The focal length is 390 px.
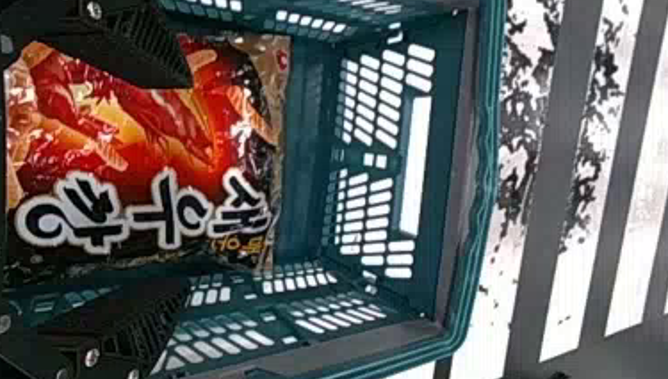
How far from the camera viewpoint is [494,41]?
202 mm

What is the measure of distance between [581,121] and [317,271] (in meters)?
2.121

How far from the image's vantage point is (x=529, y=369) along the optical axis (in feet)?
6.890

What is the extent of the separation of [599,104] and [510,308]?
1.166 metres

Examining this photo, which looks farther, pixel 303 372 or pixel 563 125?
pixel 563 125

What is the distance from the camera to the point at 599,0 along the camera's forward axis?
6.092 ft

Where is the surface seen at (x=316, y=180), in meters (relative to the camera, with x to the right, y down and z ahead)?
(-0.015, -0.008, 0.331)

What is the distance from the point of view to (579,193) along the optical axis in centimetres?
206.1

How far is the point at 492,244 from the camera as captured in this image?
5.707ft

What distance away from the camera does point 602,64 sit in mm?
1971

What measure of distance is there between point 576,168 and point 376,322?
216.1 cm

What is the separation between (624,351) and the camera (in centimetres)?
272.8

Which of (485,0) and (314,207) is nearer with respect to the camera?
(485,0)

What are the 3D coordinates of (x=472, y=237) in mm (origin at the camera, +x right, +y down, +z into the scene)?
(75, 26, 210)

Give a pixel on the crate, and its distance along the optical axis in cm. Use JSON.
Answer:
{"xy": [476, 185], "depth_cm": 20.9}

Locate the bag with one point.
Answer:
(143, 150)

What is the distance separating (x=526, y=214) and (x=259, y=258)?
1.836 m

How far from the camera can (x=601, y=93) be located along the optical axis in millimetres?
2003

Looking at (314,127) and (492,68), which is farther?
(314,127)
